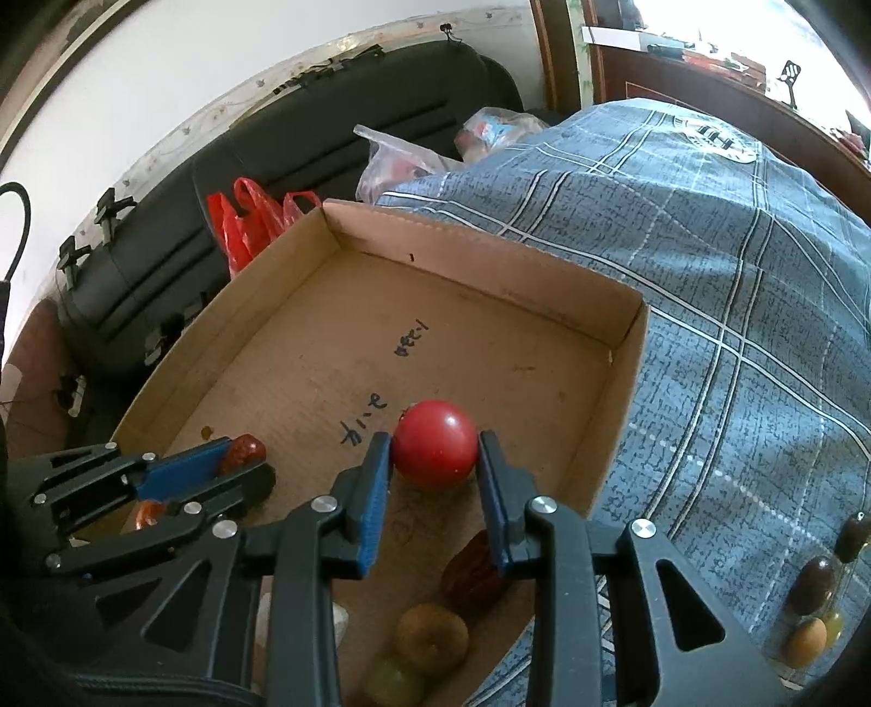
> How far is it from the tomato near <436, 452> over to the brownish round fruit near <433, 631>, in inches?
2.5 inches
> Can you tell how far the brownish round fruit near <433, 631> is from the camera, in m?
0.081 meters
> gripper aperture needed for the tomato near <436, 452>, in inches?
1.1 inches
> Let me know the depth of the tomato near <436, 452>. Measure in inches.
4.2 inches
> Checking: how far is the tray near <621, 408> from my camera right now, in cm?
10.1 centimeters
